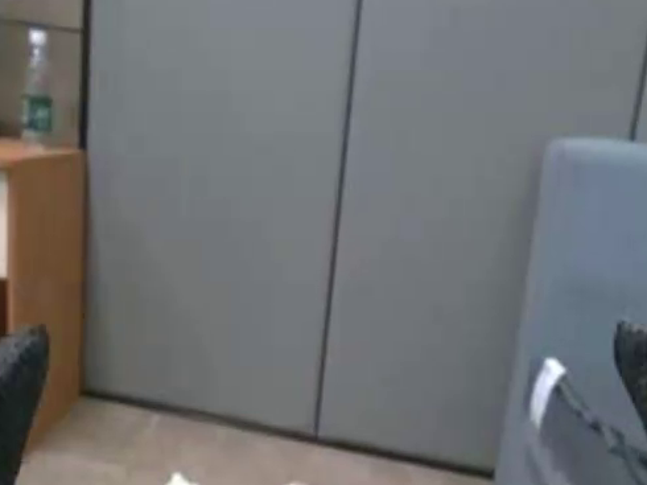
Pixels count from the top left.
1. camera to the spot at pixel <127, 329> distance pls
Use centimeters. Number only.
140.5
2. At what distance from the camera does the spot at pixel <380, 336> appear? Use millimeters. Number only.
1352
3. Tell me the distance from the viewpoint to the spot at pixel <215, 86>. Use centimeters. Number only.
131.6
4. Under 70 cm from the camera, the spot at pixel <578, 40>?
no
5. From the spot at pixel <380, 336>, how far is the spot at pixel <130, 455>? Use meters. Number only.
0.540
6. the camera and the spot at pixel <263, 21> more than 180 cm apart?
no
